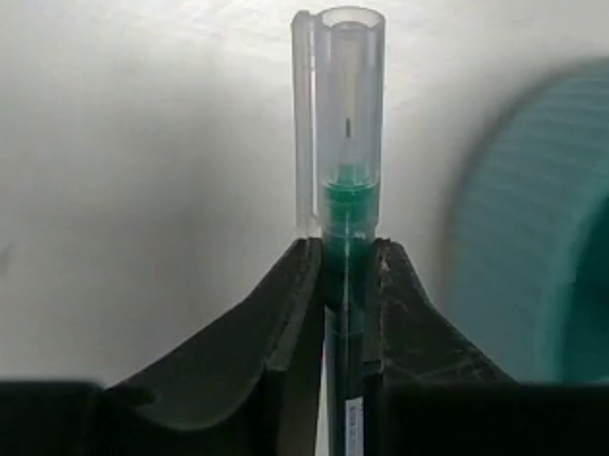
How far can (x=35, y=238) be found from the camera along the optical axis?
246mm

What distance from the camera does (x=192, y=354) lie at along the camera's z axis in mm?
91

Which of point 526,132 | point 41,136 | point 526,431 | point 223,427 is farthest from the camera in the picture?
point 41,136

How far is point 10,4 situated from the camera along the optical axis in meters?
0.23

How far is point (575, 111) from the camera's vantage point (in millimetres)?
200

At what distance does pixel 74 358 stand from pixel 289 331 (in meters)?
0.17

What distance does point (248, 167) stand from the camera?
252mm

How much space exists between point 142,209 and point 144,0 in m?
0.07

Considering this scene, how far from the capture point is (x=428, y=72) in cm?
25.4

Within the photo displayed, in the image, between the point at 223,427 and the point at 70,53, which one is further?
the point at 70,53

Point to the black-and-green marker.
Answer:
[343,136]

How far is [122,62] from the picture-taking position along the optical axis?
24.0cm

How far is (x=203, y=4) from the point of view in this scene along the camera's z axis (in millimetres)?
240

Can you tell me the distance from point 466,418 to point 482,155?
0.783 ft

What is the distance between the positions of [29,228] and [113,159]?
33mm

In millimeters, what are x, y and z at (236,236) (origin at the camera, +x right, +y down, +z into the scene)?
(-22, 3, 255)

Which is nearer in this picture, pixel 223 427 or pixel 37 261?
pixel 223 427

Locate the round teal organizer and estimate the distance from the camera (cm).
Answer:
[536,223], 18.4 cm

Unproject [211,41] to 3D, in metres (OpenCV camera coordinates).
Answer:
(-0.029, -0.060, 0.243)
